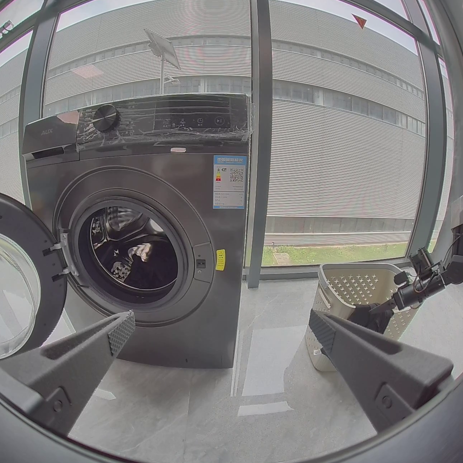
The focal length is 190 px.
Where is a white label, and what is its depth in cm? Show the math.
Position in the image: (228, 168)
Edges: (229, 155), (229, 208)
Span in the image = 208 - 155 = 53 px
Real span ≈ 10.9 cm
Distance = focal length × real span / span in the image = 190 × 10.9 / 53 = 39.1 cm
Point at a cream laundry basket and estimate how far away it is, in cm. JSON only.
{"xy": [348, 284], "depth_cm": 64.8}
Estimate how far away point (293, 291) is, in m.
1.019
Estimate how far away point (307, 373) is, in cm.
52.7
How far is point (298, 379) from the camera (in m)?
0.508
